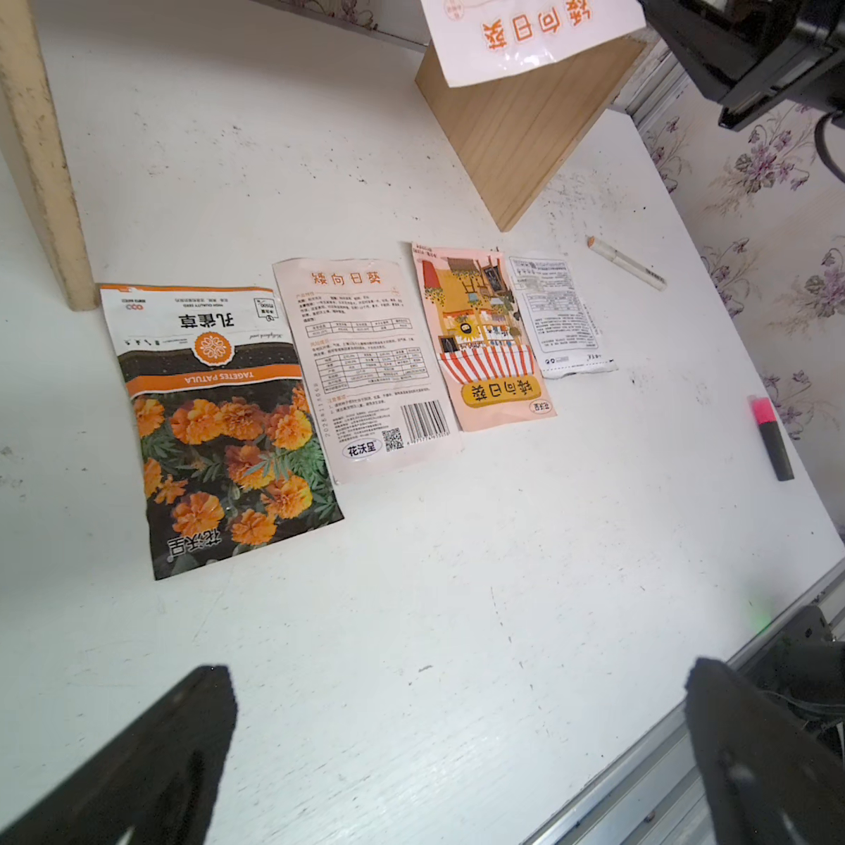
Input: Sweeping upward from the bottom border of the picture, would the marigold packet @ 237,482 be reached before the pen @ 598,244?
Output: Yes
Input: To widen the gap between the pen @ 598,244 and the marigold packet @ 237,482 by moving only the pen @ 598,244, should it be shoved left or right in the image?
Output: Right
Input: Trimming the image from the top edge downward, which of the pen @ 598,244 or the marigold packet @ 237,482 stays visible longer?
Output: The marigold packet
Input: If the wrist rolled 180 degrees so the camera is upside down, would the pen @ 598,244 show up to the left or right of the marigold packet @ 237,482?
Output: Left
